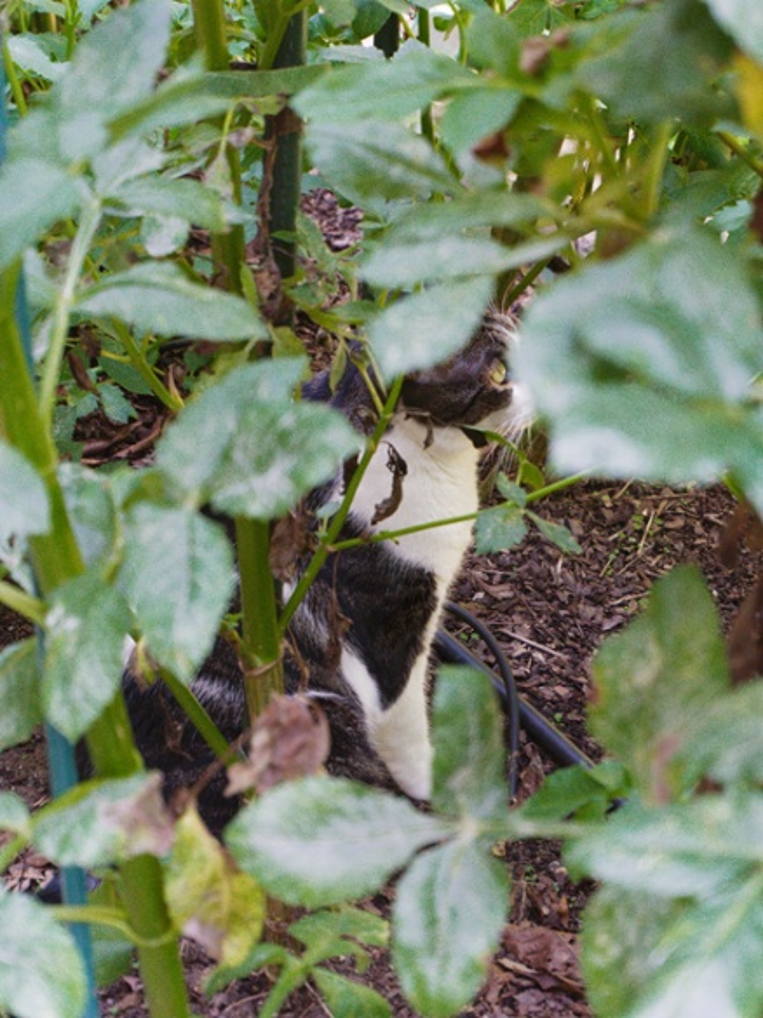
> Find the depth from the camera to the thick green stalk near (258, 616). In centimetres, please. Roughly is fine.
Around 95 cm.
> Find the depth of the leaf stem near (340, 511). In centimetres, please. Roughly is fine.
Around 99 cm.
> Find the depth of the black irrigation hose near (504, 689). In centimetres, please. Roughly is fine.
Around 161 cm.
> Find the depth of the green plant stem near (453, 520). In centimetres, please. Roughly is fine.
Around 98 cm.
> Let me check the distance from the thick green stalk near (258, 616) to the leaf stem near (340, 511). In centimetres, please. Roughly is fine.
Around 8 cm.
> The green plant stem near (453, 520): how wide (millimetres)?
Around 4 mm.
